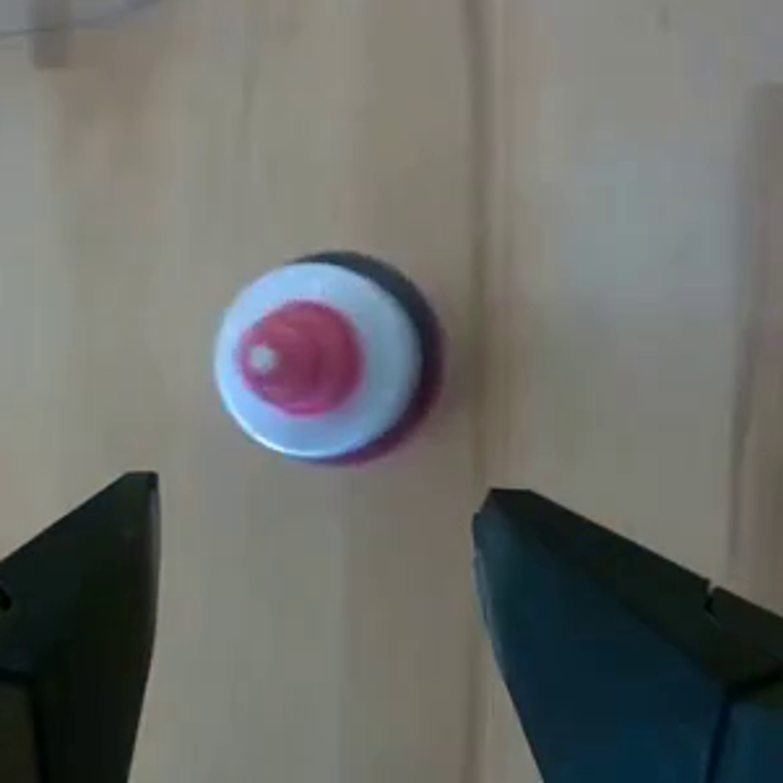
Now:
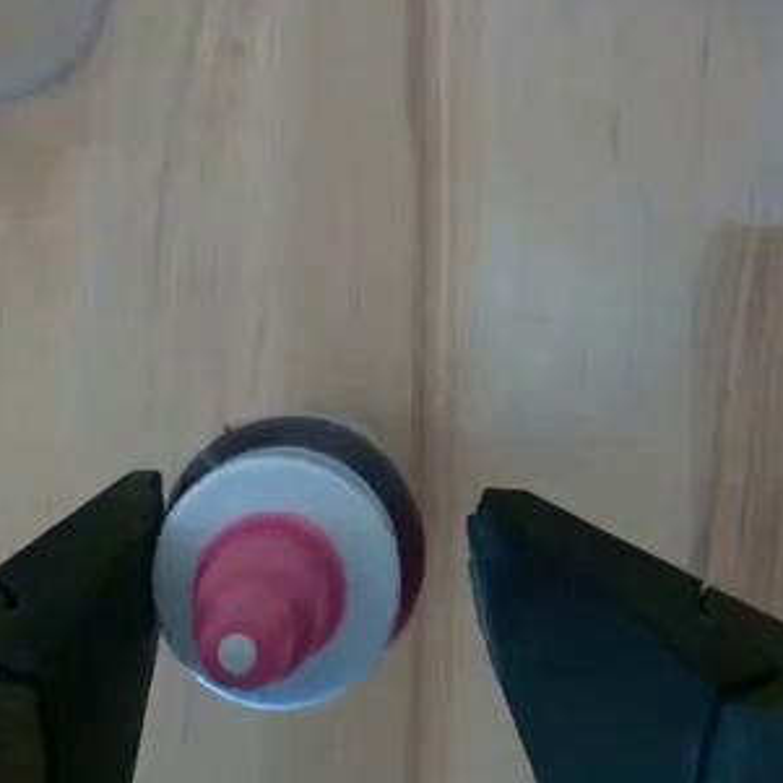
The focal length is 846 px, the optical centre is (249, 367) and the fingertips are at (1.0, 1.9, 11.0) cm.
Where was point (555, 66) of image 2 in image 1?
out of view
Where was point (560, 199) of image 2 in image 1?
[608, 78]
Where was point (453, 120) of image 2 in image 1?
[506, 10]
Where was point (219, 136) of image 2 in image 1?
[293, 41]
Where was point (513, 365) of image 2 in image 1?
[566, 242]
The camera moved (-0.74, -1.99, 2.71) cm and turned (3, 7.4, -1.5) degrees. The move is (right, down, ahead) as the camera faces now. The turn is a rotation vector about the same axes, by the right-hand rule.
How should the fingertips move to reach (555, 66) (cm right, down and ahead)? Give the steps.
In image 1: out of view, so can't triangulate
Depth ~ 18.0 cm
Right of the camera = (x - centre x) * depth / focal length = (555 - 249) * 18.0 / 846 = 6.5 cm
Down from the camera = (y - centre y) * depth / focal length = (66 - 367) * 18.0 / 846 = -6.4 cm
Offset = (right, down, depth) - fingertips = (6.5, -6.4, 18.0) - (1.0, 1.9, 11.0) = (5.5, -8.3, 7.0) cm
Between the fingers? no
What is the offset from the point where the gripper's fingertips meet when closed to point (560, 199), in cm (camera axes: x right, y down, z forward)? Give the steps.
In image 1: (608, 78)
Lens distortion: small
With the camera's turn undone = (608, 78) rotated by (-3, -7.4, 1.5) degrees = (487, 146)
Disparity in x = 487 - 560 = -73 px
Pixels from centre = 487 - 249 = 238 px
Depth = (focal length * move right - pixels from centre * move ahead) / disparity = (846 * (-0.74) - 238 * 2.71) / (-73) = (-626.04 - 644.98) / (-73) = -1271.02 / (-73) = 17.4 cm
Right of the camera = (x - centre x) * depth / focal length = (560 - 249) * 17.4 / 846 = 6.4 cm
Down from the camera = (y - centre y) * depth / focal length = (199 - 367) * 17.4 / 846 = -3.5 cm
Offset = (right, down, depth) - fingertips = (6.4, -3.5, 17.4) - (1.0, 1.9, 11.0) = (5.4, -5.4, 6.4) cm
Between the fingers? no
